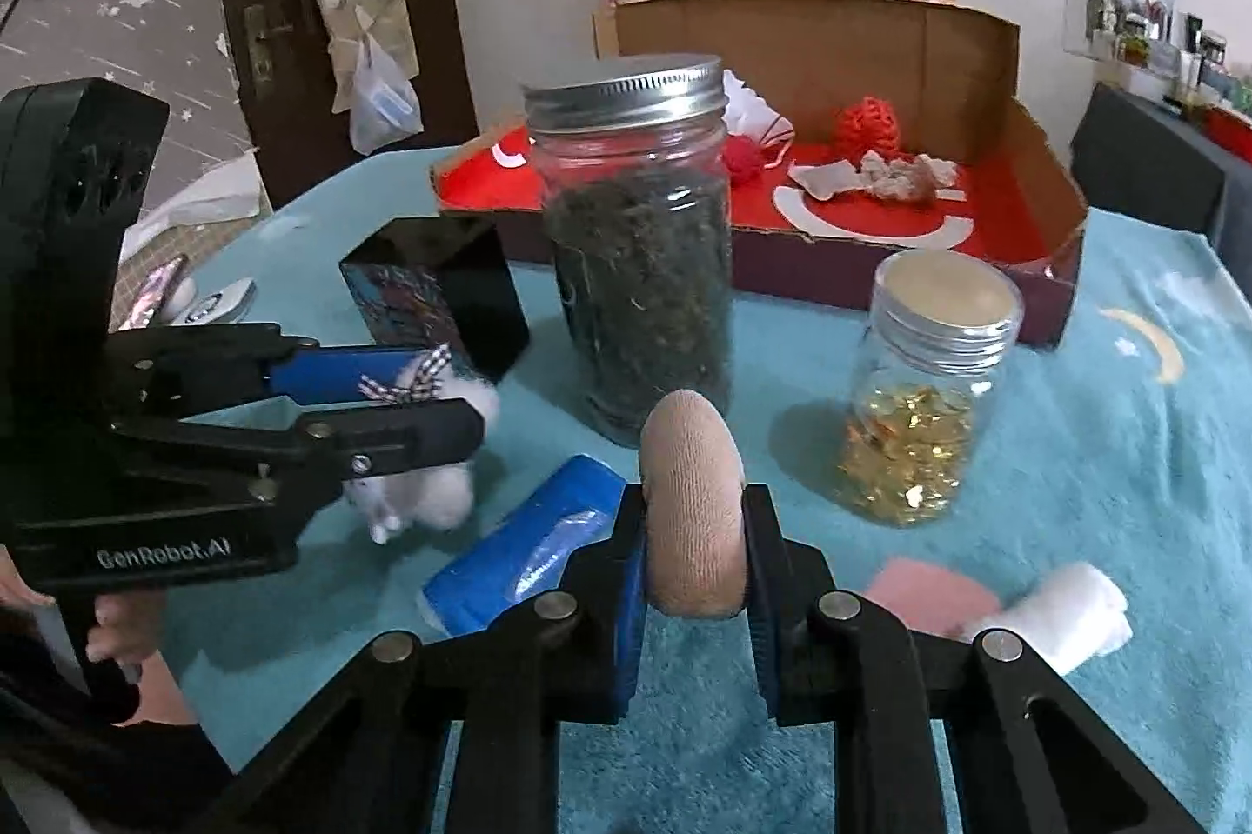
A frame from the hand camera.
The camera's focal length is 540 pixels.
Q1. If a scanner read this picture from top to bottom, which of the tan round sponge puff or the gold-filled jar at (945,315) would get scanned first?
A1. The gold-filled jar.

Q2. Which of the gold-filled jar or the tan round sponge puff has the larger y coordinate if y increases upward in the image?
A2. The gold-filled jar.

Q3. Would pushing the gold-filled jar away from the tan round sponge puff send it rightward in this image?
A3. Yes.

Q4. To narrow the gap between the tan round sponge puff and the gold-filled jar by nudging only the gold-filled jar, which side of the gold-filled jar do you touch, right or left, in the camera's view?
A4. Right.

